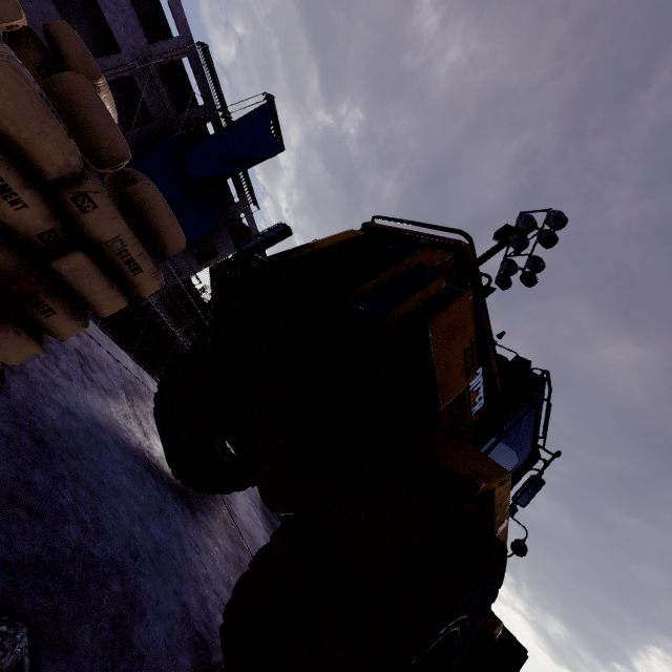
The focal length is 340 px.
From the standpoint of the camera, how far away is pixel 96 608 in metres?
1.60

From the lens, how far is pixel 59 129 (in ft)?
3.95

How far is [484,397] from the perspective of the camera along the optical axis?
3.74m

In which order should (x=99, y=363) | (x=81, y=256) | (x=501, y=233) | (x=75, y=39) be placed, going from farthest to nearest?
(x=501, y=233) > (x=99, y=363) > (x=75, y=39) > (x=81, y=256)

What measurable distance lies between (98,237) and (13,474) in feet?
4.13

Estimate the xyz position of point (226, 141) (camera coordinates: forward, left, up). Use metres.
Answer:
(26.00, 8.49, 15.07)

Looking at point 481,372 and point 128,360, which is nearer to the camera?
point 481,372

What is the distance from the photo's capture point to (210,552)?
332 cm

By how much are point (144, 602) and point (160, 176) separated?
29.1m

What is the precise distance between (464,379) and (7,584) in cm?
264

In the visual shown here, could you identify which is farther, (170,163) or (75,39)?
(170,163)

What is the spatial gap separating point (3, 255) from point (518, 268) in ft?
39.9

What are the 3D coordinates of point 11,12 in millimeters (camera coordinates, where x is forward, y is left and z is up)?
(1853, 1792, 1786)

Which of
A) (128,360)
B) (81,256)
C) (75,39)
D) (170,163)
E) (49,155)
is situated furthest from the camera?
(170,163)

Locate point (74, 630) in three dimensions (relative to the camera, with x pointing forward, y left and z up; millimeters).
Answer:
(1416, 1104, -1241)

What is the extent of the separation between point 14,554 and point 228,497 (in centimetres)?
454

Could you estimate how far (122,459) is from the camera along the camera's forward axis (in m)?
2.87

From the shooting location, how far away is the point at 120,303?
168 cm

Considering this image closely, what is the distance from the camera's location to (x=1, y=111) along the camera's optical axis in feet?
3.55

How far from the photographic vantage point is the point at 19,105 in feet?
3.60

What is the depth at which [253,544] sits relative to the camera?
16.6 feet

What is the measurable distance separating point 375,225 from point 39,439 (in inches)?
118

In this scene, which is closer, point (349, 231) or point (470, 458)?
point (470, 458)
